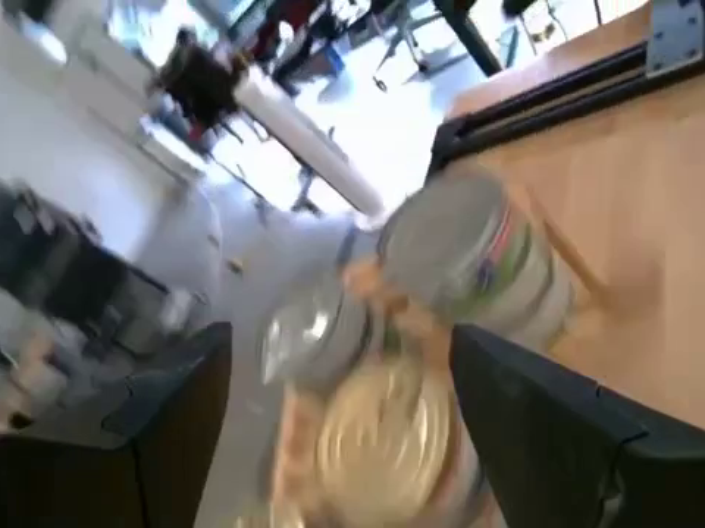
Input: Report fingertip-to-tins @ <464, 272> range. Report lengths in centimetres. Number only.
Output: 19.4
